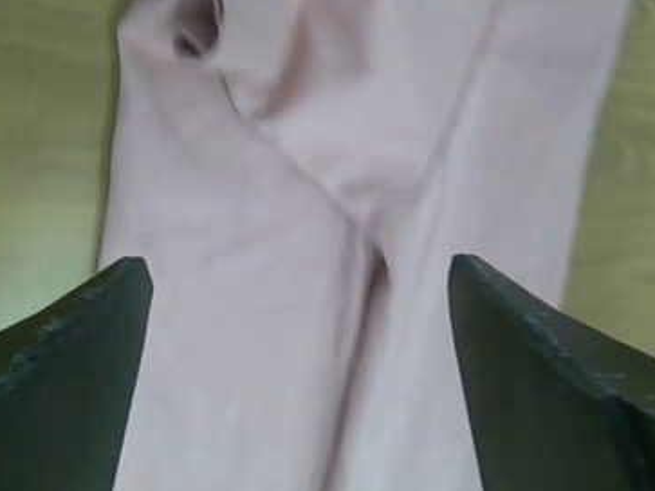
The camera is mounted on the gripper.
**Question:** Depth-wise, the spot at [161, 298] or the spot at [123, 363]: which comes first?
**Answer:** spot at [123, 363]

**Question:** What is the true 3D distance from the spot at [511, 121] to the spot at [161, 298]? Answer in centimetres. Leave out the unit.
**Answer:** 17.1

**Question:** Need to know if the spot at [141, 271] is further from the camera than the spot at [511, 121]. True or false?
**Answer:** False

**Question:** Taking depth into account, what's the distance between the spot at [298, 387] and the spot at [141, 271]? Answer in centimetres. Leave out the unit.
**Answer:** 16.2

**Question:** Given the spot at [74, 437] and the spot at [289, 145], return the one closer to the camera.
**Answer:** spot at [74, 437]

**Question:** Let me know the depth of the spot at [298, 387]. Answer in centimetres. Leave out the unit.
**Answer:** 29.6

